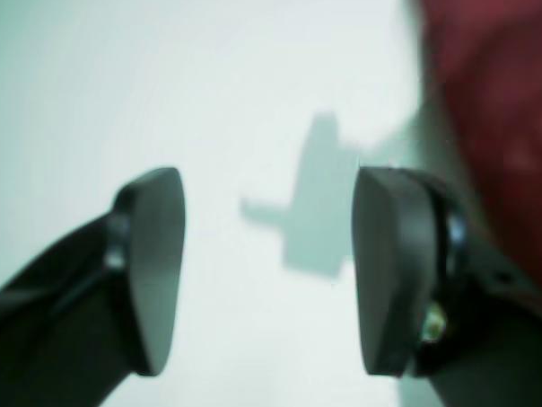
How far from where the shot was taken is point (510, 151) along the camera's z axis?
0.185m

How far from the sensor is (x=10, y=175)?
1.310 ft

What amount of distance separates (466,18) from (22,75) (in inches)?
13.00

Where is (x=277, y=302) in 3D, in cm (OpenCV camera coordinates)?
(0.4, 5.0, 24.5)

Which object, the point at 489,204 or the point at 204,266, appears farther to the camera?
the point at 204,266

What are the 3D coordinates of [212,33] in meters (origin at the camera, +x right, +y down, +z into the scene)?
(-0.032, -0.092, 0.274)

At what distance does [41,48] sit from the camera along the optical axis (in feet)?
1.217

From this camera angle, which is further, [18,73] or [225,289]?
[18,73]

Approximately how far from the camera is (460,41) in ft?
0.646

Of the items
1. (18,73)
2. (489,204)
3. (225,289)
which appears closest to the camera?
(489,204)

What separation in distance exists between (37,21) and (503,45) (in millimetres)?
331

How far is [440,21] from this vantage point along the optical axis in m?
0.202

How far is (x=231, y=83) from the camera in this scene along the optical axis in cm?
26.6

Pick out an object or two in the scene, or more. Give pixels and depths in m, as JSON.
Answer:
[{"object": "pale table", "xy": [201, 46], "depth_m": 0.279}]

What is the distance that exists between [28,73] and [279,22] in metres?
0.231

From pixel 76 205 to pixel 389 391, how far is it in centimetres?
24.5

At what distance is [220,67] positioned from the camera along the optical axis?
0.270 metres

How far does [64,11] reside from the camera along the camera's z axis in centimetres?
35.6
